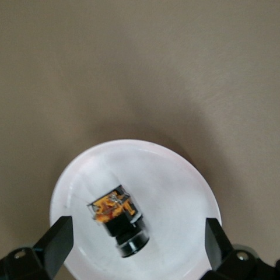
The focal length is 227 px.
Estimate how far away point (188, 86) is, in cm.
23.0
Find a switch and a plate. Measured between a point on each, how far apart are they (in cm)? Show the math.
Switch: at (119, 219), depth ≈ 22.4 cm
Plate: at (166, 175), depth ≈ 23.5 cm
Gap in the image plane ≈ 6.4 cm
Depth gap = 23.5 − 22.4 = 1.1 cm
Straight-line distance = √(gap in the image plane² + depth gap²) = √(6.4² + 1.1²) = 6.5 cm
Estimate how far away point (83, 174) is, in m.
0.250
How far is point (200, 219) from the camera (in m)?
0.235
